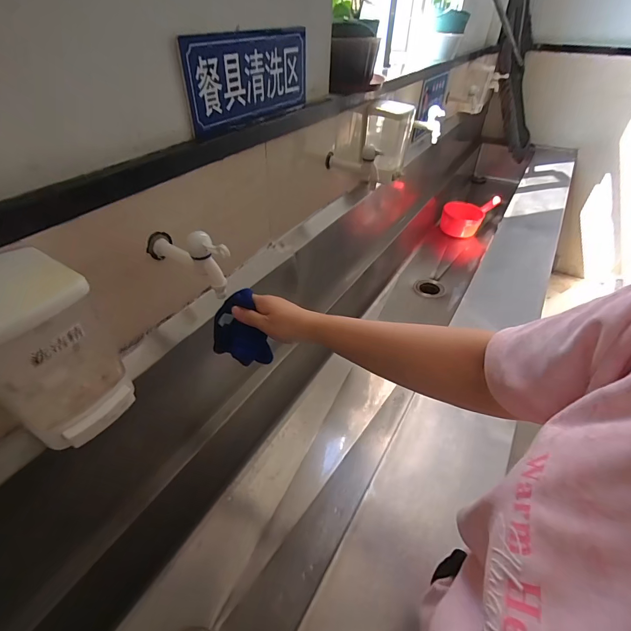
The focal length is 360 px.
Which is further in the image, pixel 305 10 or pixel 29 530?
pixel 305 10

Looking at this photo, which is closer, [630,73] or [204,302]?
[204,302]

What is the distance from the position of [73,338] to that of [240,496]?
588 mm

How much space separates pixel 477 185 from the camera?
2.14 m

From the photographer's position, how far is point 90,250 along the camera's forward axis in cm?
48.6

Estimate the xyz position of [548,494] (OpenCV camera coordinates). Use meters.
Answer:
(0.135, 0.105, 0.209)

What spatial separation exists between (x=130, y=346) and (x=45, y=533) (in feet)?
1.09

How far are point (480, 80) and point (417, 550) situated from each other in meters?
1.77

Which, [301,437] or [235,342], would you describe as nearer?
[235,342]

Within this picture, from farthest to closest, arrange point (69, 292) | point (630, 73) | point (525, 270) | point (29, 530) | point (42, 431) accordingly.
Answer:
1. point (630, 73)
2. point (525, 270)
3. point (29, 530)
4. point (42, 431)
5. point (69, 292)

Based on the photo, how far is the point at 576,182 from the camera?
1.97 meters

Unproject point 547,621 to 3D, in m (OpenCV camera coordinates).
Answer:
(0.116, 0.153, 0.179)

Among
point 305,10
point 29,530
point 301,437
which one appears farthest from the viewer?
point 301,437

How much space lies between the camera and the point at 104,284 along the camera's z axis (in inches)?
19.52

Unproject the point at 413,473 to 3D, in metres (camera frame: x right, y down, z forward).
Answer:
(0.175, 0.283, 0.639)

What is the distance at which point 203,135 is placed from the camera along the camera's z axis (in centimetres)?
52.6

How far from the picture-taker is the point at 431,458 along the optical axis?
660 millimetres

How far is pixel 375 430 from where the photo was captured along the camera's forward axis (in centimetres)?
89.9

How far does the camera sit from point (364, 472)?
0.83m

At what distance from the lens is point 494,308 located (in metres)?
0.97

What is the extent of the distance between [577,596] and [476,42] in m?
1.97

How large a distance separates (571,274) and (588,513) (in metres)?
2.38

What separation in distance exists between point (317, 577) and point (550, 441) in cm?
63.4
